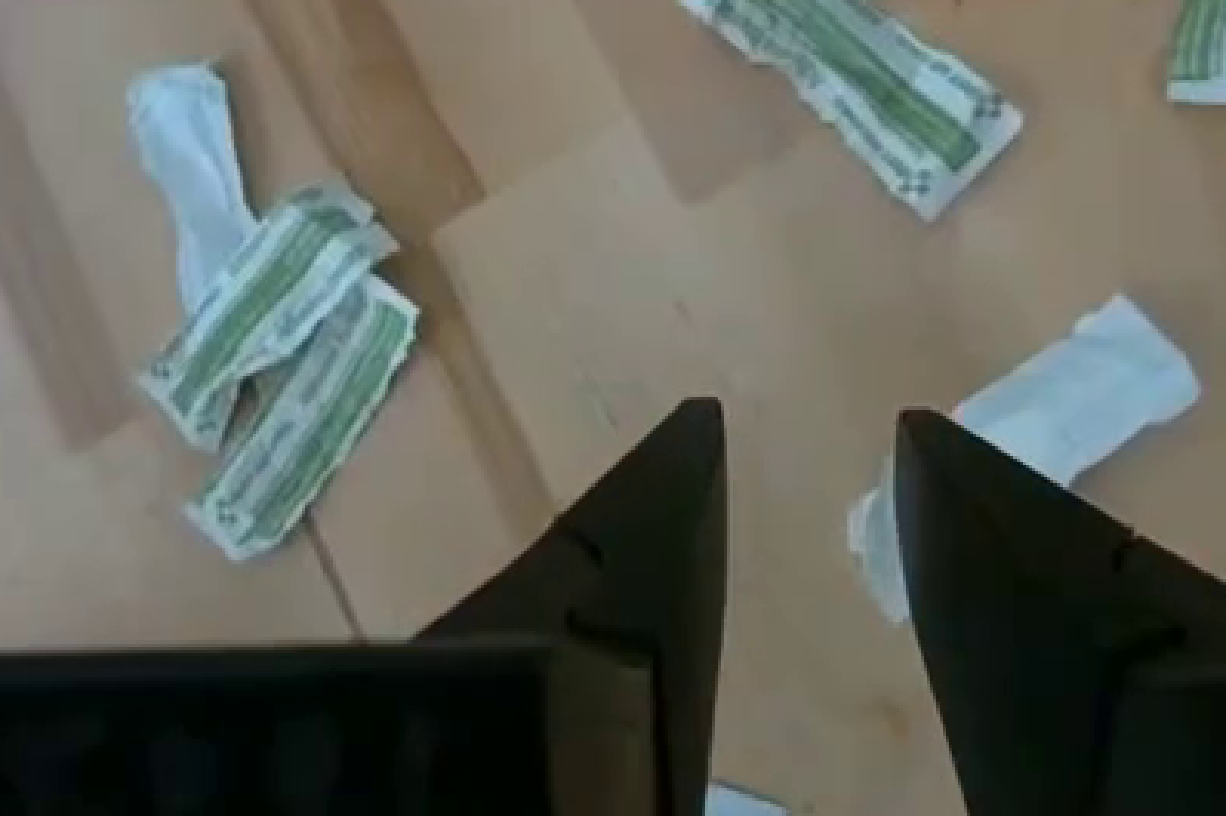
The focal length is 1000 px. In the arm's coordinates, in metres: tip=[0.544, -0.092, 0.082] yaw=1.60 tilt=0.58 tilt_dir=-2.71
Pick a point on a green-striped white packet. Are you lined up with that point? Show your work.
Green-striped white packet: pixel (919, 115)
Where the gripper would land: (874, 453)
Error right in the image ≈ 0.010 m
Error up in the image ≈ 0.053 m
Image right, in the arm's axes = (cos(yaw), sin(yaw)) = (cos(1.60), sin(1.60)) = (-0.029, 1.000)
Image up, in the arm's axes = (-sin(yaw), cos(yaw)) = (-1.000, -0.029)
Move = error right * image right + error up * image up = 0.010 * (-0.029, 1.000) + 0.053 * (-1.000, -0.029) = (-0.053, 0.008) m
New position = tip + move = (0.544, -0.092) + (-0.053, 0.008) = (0.491, -0.084) m
Length of the move = sqrt((-0.053)^2 + 0.008^2) = 0.054 m
Lined up (within 0.02 m)? 0.054 >= 0.02, so no
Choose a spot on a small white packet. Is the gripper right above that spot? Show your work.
Small white packet: pixel (1104, 386)
Where the gripper would land: (874, 453)
Error right in the image ≈ 0.035 m
Error up in the image ≈ 0.009 m
Image right, in the arm's axes = (cos(yaw), sin(yaw)) = (cos(1.60), sin(1.60)) = (-0.029, 1.000)
Image up, in the arm's axes = (-sin(yaw), cos(yaw)) = (-1.000, -0.029)
Move = error right * image right + error up * image up = 0.035 * (-0.029, 1.000) + 0.009 * (-1.000, -0.029) = (-0.010, 0.035) m
New position = tip + move = (0.544, -0.092) + (-0.010, 0.035) = (0.534, -0.057) m
Length of the move = sqrt((-0.010)^2 + 0.035^2) = 0.036 m
Lined up (within 0.02 m)? 0.036 >= 0.02, so no
